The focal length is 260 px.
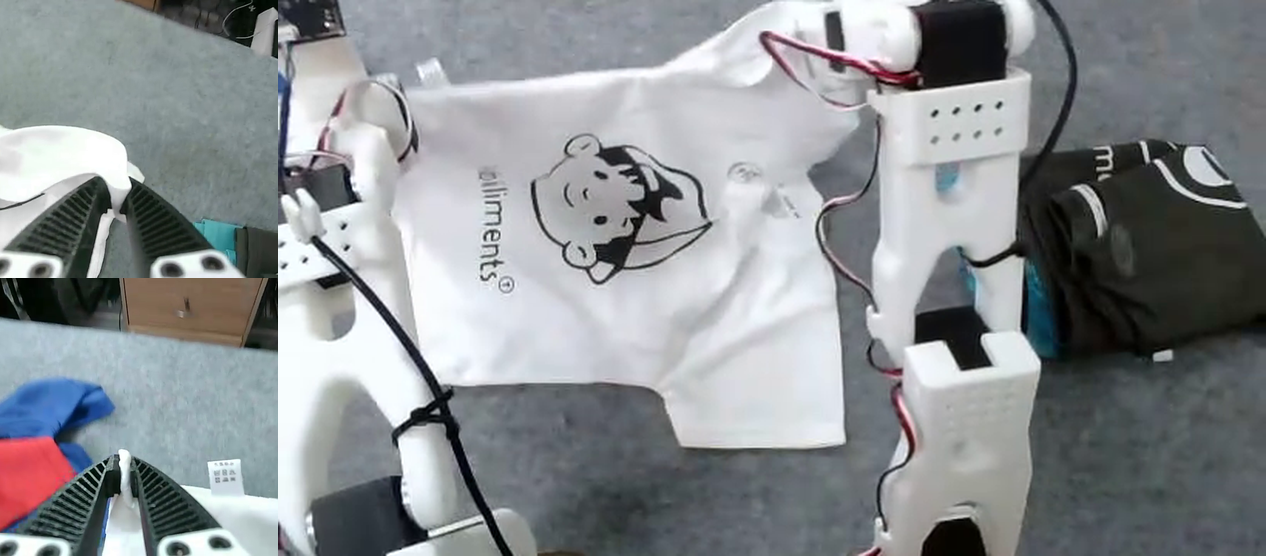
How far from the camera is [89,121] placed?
0.314 m

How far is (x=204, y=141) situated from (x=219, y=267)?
261mm

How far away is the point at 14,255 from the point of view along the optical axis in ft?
0.243

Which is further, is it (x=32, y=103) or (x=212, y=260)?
(x=32, y=103)

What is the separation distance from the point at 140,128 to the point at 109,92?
60 millimetres

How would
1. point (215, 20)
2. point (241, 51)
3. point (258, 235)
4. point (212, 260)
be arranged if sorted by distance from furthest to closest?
point (215, 20) > point (241, 51) > point (258, 235) > point (212, 260)

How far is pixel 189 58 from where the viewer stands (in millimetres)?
349

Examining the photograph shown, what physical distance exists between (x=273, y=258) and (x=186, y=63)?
24.4 cm

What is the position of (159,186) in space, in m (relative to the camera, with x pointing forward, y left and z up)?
(0.308, -0.023, -0.056)

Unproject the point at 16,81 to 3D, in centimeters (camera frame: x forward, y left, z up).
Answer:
(31.1, 14.8, 6.9)

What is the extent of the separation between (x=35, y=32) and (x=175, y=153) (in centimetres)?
23.3

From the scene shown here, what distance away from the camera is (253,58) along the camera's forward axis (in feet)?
1.189

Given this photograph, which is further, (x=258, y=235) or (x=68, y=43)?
(x=68, y=43)

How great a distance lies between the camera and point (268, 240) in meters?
0.291

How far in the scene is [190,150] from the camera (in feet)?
1.060

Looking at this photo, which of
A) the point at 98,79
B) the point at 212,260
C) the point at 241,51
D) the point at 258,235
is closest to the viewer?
the point at 212,260

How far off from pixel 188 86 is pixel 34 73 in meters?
0.193

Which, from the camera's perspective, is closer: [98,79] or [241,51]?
[98,79]

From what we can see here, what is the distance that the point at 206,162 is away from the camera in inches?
12.69

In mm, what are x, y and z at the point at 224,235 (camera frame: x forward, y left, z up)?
(296, -94, -107)

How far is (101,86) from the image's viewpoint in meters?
0.325

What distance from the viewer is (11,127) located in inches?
11.77

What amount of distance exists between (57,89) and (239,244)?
270mm
